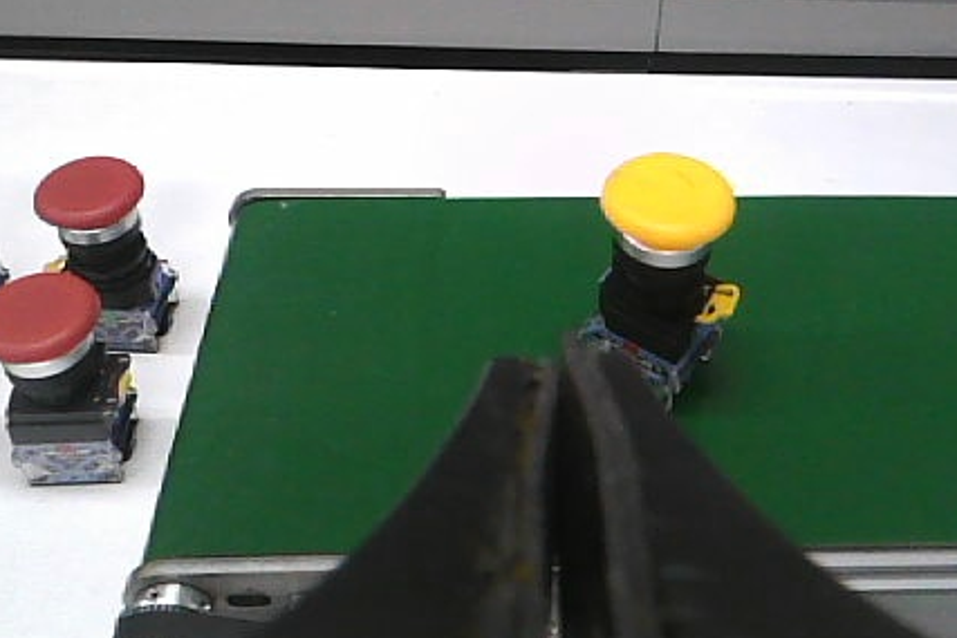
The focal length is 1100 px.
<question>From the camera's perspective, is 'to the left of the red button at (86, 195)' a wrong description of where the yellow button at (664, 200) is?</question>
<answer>Yes</answer>
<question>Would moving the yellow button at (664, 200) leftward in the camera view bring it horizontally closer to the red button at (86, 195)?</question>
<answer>Yes</answer>
